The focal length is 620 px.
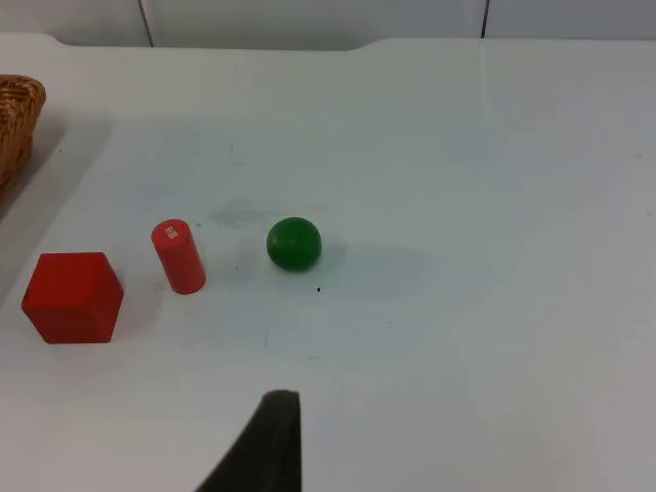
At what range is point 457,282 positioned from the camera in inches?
19.77

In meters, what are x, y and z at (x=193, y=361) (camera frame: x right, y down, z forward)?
(-0.099, 0.073, 0.464)

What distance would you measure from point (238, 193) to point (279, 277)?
11.2 centimetres

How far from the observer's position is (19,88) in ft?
1.941

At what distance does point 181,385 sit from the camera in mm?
451

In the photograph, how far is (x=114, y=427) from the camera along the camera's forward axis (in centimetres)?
43.2

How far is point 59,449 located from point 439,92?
497 millimetres

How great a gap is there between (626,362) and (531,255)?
0.112 meters

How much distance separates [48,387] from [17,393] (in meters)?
0.022

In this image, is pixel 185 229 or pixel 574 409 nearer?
pixel 574 409

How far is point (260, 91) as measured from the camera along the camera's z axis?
0.688 meters

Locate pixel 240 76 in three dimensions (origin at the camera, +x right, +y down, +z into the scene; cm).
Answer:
(-9.7, -21.2, 70.9)

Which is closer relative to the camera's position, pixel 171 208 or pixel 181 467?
pixel 181 467

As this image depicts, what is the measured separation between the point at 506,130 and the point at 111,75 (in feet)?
1.454

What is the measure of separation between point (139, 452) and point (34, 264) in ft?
0.685

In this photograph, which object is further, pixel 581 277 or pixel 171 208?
pixel 171 208

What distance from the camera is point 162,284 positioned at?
1.685 ft

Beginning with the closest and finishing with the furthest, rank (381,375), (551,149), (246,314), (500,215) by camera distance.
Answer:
1. (381,375)
2. (246,314)
3. (500,215)
4. (551,149)

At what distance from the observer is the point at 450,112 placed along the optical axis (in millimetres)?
649

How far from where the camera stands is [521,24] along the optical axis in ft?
2.369

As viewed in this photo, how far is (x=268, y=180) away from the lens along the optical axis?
0.592m

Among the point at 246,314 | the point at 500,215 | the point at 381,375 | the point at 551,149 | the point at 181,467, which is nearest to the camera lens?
the point at 181,467

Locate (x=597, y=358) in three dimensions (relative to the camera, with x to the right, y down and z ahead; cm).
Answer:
(19.4, 6.8, 45.2)
